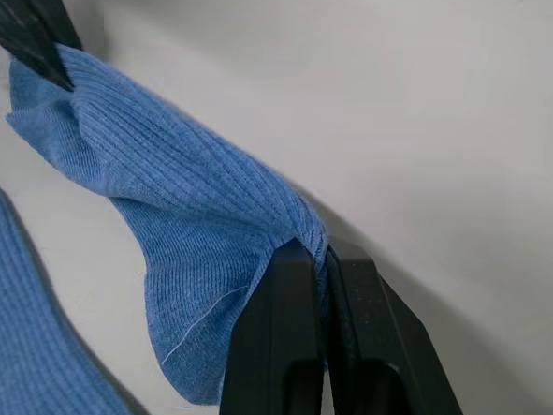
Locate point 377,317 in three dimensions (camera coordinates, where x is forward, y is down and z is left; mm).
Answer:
(63, 19, -18)

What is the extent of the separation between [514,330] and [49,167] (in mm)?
177

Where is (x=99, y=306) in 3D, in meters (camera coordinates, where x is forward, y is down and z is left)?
(0.126, 0.034, 0.061)

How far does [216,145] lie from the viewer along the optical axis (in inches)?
4.29

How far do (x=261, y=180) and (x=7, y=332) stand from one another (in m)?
0.107

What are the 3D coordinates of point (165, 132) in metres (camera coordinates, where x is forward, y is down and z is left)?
(0.115, -0.023, 0.035)

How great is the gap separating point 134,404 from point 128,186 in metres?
0.066

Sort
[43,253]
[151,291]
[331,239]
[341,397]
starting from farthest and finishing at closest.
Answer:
[43,253]
[151,291]
[331,239]
[341,397]

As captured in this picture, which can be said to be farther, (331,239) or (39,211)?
(39,211)

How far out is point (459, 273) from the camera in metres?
0.105

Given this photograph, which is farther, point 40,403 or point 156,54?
point 156,54

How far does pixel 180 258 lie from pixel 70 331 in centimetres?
5.1

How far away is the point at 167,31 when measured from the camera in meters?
0.161

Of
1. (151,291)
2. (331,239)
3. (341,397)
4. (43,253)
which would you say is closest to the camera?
(341,397)

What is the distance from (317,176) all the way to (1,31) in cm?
13.6

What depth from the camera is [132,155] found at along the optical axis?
116 millimetres

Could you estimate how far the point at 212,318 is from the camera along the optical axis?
0.100m

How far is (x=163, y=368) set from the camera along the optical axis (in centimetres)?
10.5

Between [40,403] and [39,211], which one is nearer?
[40,403]

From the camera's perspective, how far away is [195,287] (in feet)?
0.344

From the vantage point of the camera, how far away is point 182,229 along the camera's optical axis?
11.2 centimetres

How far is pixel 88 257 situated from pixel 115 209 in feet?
0.068

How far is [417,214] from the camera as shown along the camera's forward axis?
0.368 feet
